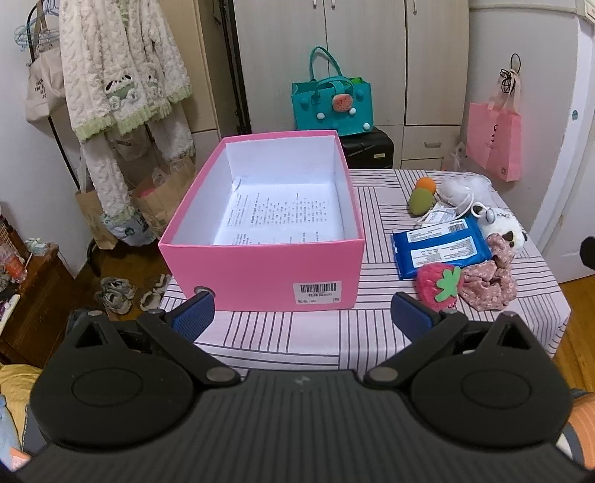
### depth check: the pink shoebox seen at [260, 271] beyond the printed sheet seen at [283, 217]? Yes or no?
no

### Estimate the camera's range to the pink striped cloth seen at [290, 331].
11.7 inches

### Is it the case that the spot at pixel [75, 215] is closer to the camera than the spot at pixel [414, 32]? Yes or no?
no

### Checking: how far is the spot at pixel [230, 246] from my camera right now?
9.8 inches

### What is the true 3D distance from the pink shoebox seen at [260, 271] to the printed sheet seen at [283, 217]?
7.7 inches

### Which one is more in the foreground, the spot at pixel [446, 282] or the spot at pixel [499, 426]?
the spot at pixel [499, 426]

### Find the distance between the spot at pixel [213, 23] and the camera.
39.0 inches

